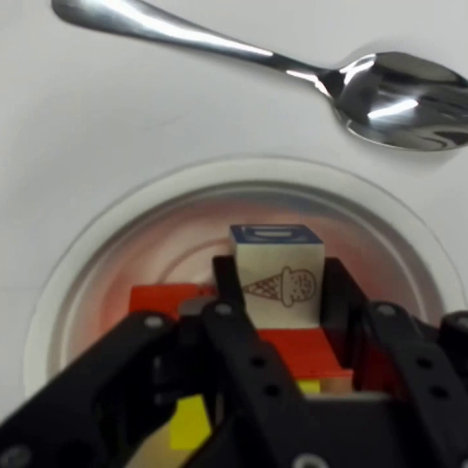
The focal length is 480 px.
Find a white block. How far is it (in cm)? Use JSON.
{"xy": [278, 249], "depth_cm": 16.0}
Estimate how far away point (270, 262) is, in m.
0.161
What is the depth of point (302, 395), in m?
0.089
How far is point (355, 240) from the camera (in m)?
0.199
